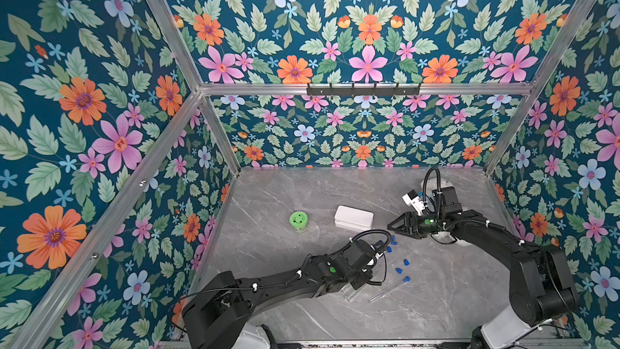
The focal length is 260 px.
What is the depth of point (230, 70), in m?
0.908
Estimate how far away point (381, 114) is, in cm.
105.1
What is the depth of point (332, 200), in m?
1.116
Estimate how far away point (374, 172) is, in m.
1.224
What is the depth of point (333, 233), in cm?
101.3
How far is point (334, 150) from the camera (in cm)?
119.1
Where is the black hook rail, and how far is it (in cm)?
(396, 89), 93.4 cm
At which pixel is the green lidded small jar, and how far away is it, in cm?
(298, 220), 99.3 cm
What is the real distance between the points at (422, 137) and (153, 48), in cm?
97.4
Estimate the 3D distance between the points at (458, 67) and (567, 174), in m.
0.490
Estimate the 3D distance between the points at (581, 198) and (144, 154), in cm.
126.1
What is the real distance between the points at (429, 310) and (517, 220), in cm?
56.1
